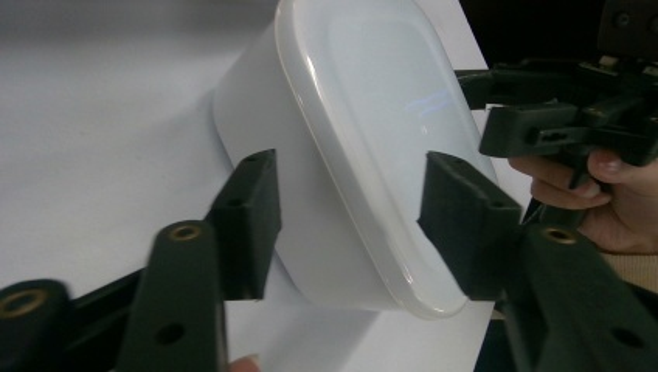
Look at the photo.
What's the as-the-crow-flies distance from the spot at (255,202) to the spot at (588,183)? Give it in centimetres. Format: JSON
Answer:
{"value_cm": 19.1}
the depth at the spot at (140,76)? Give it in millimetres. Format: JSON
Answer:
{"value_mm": 125}
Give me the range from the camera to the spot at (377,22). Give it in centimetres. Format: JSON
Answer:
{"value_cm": 12.8}
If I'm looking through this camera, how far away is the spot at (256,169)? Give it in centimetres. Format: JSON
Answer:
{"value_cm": 9.0}
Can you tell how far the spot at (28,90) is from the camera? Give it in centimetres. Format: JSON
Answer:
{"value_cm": 10.0}
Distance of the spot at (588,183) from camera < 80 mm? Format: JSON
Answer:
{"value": false}
